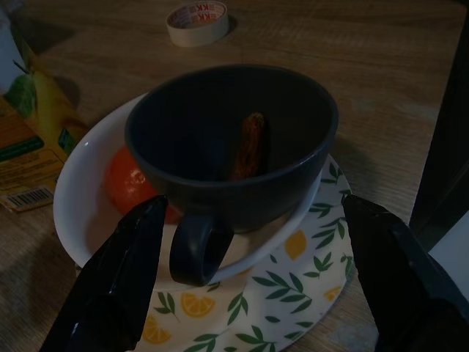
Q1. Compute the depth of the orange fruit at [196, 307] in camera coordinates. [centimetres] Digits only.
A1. 16.2

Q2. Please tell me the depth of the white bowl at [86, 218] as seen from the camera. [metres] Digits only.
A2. 0.168

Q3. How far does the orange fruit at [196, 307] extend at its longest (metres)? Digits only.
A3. 0.017

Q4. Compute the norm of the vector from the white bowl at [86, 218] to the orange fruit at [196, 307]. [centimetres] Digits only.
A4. 7.9

